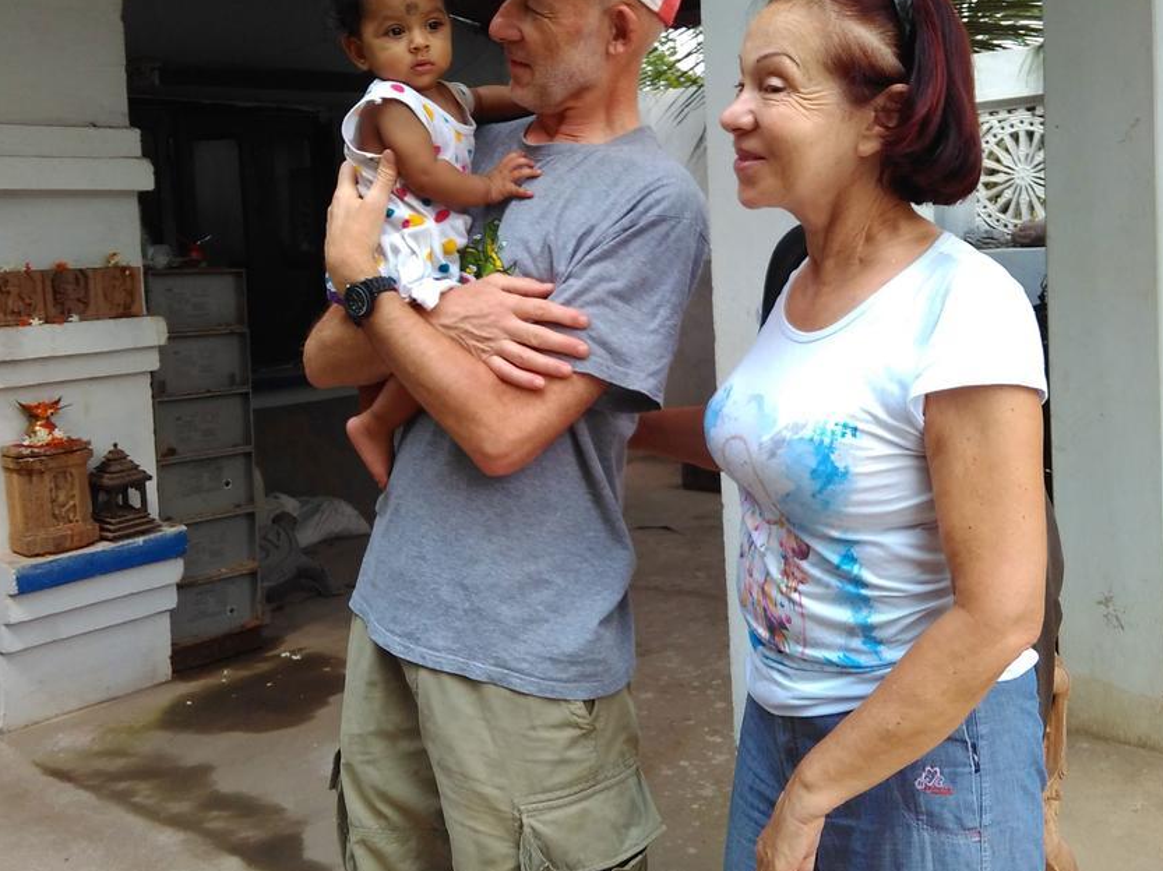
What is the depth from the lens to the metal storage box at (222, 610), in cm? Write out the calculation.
Edges: (171, 619), (261, 602)
Physical size across the view: about 33.1 cm
Size in pixels = sqrt((261 - 171)^2 + (619 - 602)^2) = 92 px
Focal length: about 1260 px
Depth = focal length * physical size / size in pixels = 1260 * 33.1 / 92 = 453.3 cm
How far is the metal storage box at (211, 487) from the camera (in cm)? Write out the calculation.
Edges: (158, 496), (254, 482)
Physical size across the view: about 36.2 cm
Size in pixels = sqrt((254 - 158)^2 + (496 - 482)^2) = 97 px
Depth = focal length * physical size / size in pixels = 1260 * 36.2 / 97 = 470.2 cm
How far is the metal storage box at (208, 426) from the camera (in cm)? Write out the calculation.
Edges: (155, 432), (251, 421)
Physical size across the view: about 36.5 cm
Size in pixels = sqrt((251 - 155)^2 + (432 - 421)^2) = 97 px
Depth = focal length * physical size / size in pixels = 1260 * 36.5 / 97 = 474.1 cm
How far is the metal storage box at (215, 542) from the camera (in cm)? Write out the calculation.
Edges: (185, 555), (257, 555)
Physical size across the view: about 26.9 cm
Size in pixels = 257 - 185 = 72 px
Depth = focal length * physical size / size in pixels = 1260 * 26.9 / 72 = 470.8 cm
